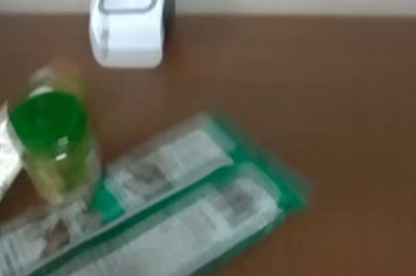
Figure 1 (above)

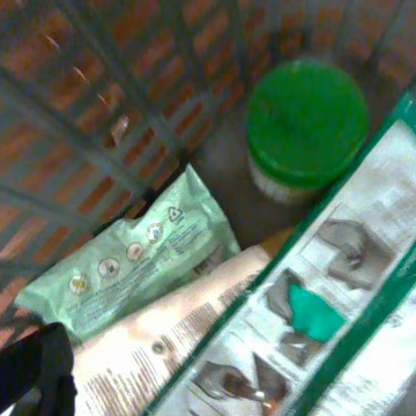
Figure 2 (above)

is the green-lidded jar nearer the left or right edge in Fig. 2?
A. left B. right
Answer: B.
